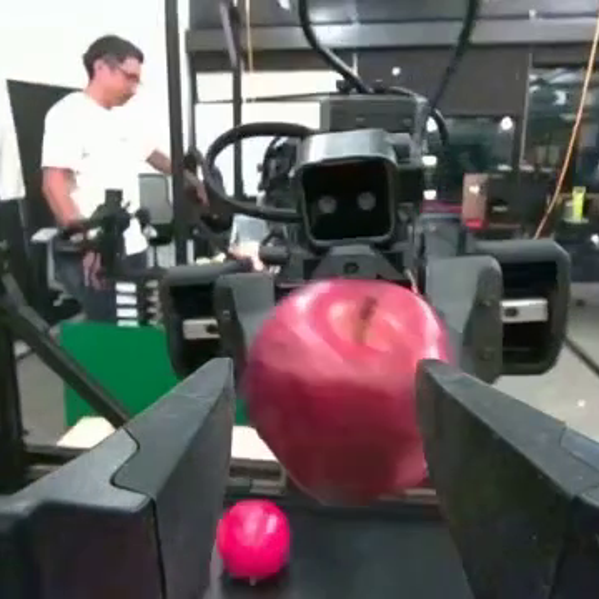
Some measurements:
The Euclidean distance from the gripper fingertips to the dark red apple @ (350, 331) is 2 inches.
